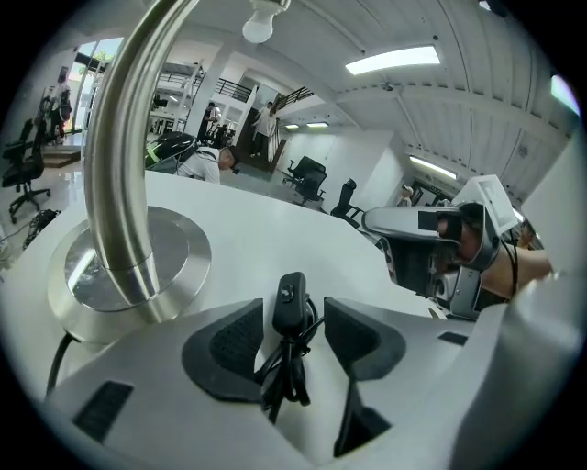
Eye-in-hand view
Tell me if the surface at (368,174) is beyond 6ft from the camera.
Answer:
yes
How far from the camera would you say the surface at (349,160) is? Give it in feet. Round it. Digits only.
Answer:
11
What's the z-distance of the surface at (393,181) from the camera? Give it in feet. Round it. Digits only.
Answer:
11
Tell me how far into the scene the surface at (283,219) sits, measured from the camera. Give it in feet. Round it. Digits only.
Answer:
1
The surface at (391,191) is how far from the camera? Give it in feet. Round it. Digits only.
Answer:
12
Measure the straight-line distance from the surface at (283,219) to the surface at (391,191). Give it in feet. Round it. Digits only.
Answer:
15
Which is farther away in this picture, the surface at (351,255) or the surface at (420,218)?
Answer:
surface at (351,255)
